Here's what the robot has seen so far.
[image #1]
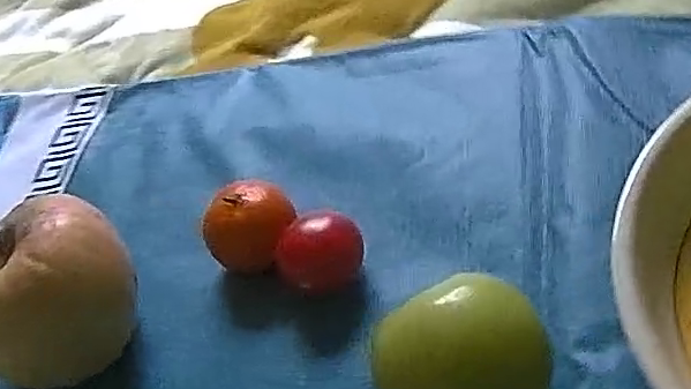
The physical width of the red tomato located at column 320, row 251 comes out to 0.03 m.
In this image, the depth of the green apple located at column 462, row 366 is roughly 0.24 m.
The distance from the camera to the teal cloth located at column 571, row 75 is 0.37 m.
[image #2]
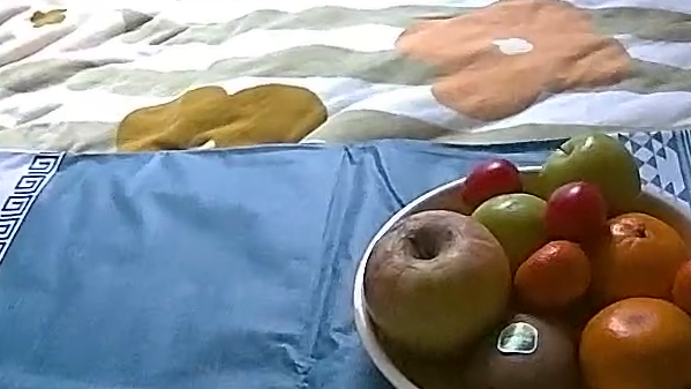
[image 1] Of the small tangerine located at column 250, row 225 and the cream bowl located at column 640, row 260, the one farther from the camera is the small tangerine.
